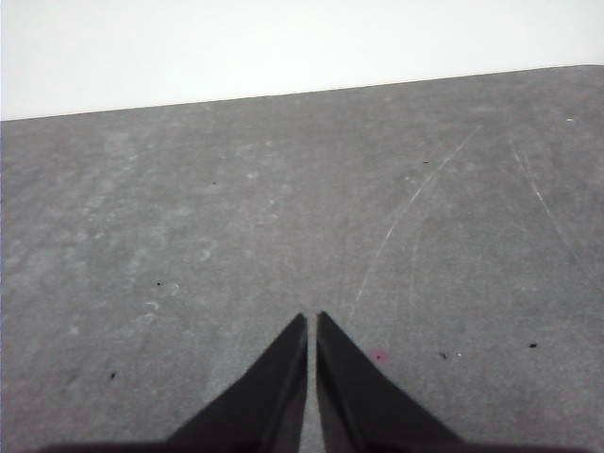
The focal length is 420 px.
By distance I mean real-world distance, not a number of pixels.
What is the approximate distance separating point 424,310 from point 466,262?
0.200ft

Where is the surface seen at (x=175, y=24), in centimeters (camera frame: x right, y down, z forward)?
(-19.7, -29.5, 62.6)

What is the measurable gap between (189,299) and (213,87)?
469mm

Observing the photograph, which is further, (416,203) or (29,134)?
(29,134)

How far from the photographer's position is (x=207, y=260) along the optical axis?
0.343 metres

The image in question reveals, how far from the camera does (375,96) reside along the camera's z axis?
0.648 metres

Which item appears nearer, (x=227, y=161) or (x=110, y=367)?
(x=110, y=367)

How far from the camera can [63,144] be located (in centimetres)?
58.2

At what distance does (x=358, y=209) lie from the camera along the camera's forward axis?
38.7 cm

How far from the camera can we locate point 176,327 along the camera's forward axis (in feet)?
0.928

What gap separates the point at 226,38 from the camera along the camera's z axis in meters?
0.641

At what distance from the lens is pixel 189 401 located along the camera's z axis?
236mm

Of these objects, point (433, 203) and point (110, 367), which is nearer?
point (110, 367)

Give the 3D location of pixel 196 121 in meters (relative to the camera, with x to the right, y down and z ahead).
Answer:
(-0.164, -0.152, 0.622)

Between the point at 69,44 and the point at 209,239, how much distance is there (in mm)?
471

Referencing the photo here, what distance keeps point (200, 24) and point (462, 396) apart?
1.994 ft

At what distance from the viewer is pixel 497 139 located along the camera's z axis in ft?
1.603
